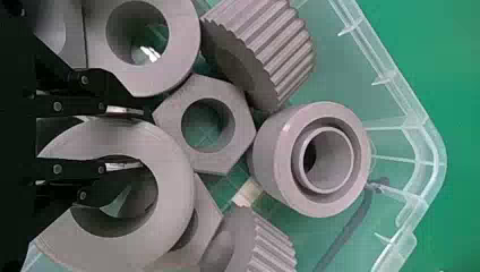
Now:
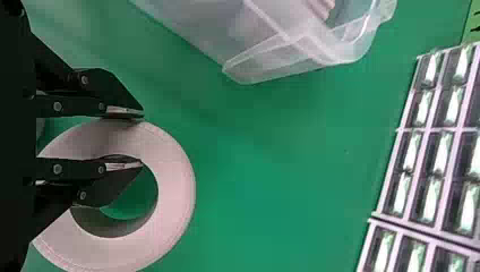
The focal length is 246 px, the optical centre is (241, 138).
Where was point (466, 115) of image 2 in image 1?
out of view
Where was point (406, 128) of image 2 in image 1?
out of view
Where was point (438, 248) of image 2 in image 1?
out of view
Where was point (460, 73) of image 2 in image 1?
out of view
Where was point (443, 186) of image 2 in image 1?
out of view
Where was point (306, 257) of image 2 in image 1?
out of view
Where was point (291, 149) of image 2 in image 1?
out of view
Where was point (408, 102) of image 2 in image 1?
out of view
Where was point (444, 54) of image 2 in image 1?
out of view
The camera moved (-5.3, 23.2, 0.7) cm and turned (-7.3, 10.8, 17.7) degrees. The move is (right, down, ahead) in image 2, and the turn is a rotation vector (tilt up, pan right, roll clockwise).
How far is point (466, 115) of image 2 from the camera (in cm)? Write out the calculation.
Same point in image 1: out of view, so can't triangulate
Depth by eye ≈ 37.0 cm
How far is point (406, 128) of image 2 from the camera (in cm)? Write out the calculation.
Same point in image 1: out of view, so can't triangulate
Depth by eye ≈ 43.5 cm
